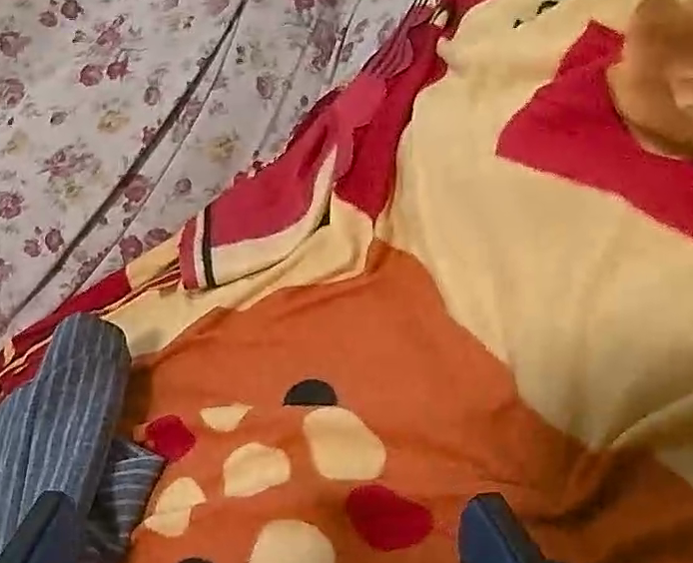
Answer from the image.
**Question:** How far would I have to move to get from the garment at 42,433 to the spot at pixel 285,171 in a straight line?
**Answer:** 24.7 centimeters

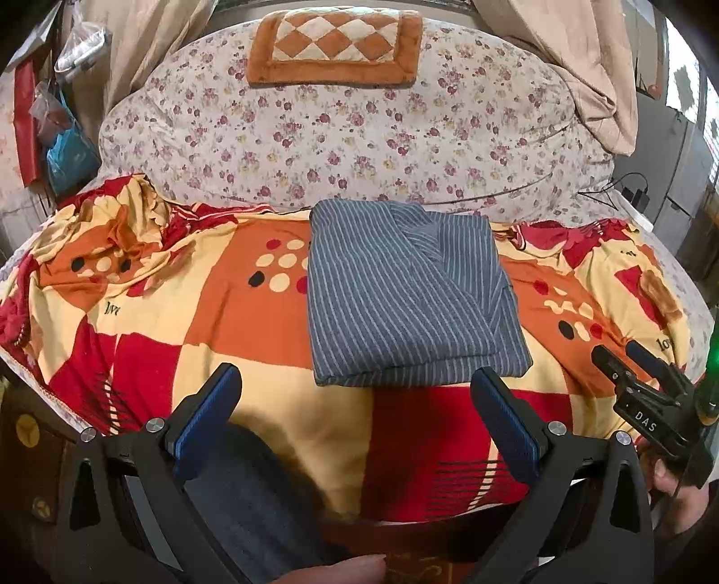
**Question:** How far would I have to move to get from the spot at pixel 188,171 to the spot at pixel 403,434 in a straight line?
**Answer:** 70.0 centimeters

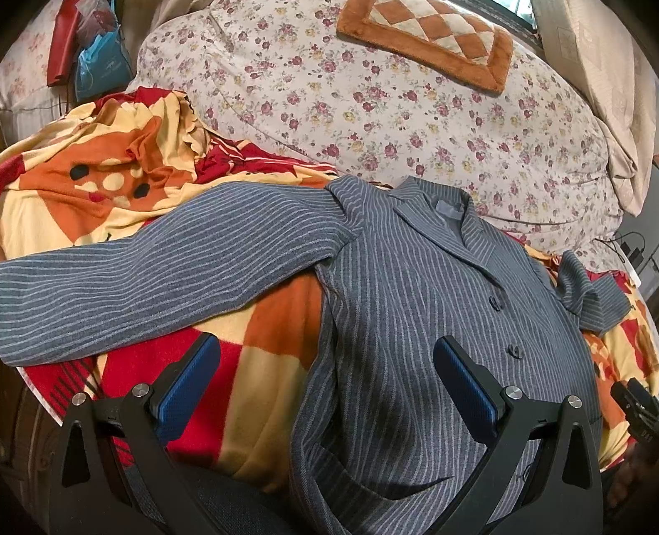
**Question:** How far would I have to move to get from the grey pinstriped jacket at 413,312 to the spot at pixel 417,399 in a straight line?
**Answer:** 8.3 centimeters

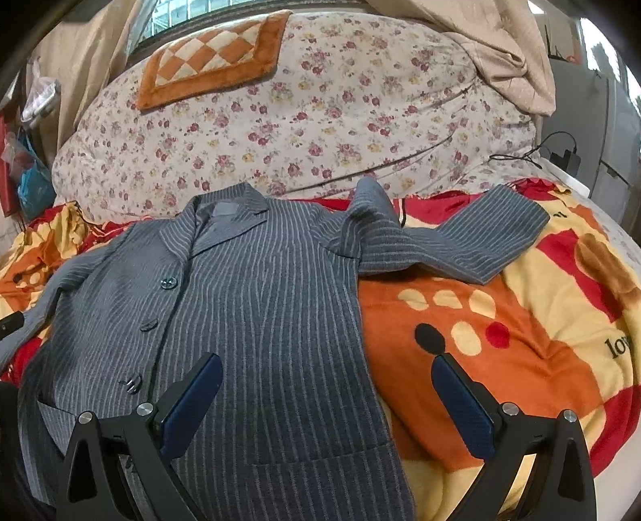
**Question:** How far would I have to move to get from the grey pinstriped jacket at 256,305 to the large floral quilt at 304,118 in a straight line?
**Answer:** 45.0 centimeters

